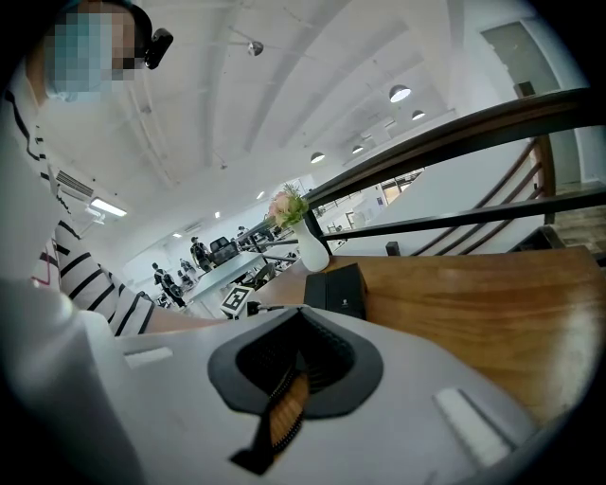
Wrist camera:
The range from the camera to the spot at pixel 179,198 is 4.06 m.
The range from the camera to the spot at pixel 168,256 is 4.67 m.
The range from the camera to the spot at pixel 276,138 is 4.54 m.
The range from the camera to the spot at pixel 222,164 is 4.34 m.
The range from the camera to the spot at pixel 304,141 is 5.07 m.
